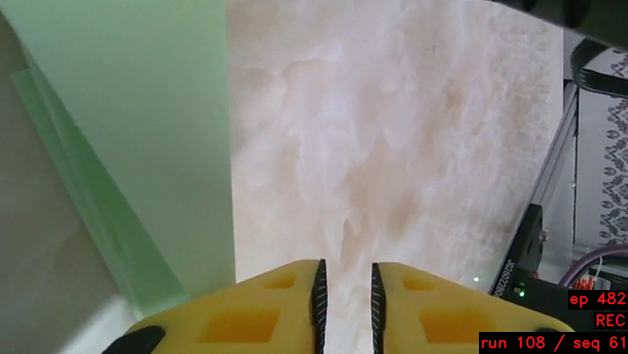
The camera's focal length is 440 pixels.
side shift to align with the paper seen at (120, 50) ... 1.8 inches to the left.
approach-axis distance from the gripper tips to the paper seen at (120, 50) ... 0.6 inches.
